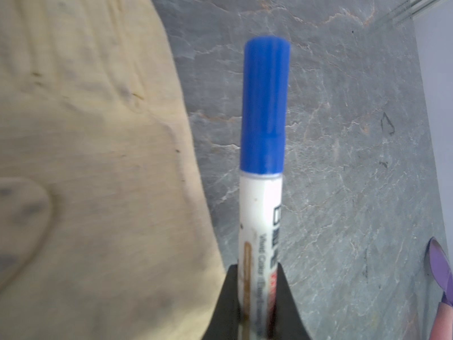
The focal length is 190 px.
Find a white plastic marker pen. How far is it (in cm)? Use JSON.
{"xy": [267, 50], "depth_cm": 4.9}
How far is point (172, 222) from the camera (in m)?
0.10
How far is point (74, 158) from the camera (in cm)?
8.3
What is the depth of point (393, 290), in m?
0.25
